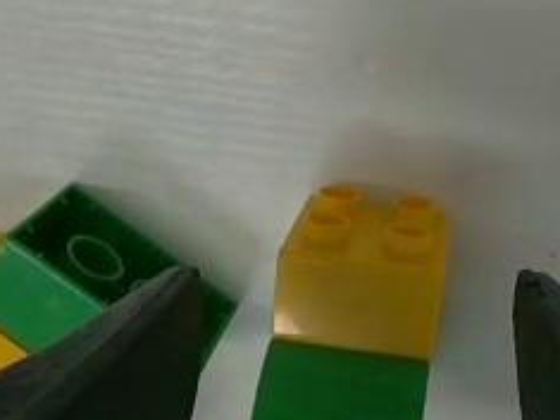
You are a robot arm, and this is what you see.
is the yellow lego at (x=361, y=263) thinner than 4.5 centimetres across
yes
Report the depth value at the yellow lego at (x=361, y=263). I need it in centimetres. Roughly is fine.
~18 centimetres
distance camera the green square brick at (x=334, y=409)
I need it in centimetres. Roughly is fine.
~17 centimetres
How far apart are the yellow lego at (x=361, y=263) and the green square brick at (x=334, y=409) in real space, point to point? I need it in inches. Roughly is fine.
~1 inch
